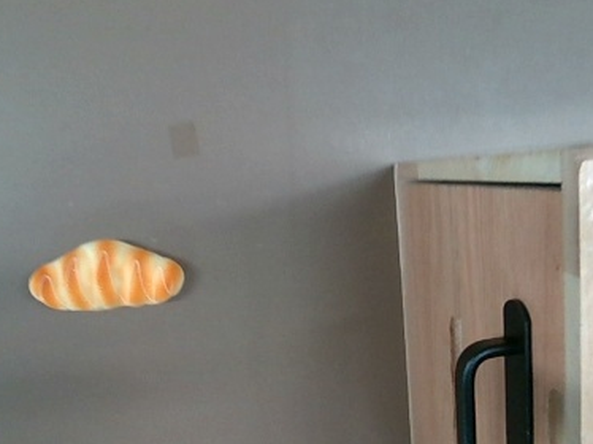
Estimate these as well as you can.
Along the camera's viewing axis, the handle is 0.315 m out.
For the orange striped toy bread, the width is 0.060 m.
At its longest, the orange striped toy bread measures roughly 0.133 m.
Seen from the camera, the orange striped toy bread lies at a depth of 0.536 m.
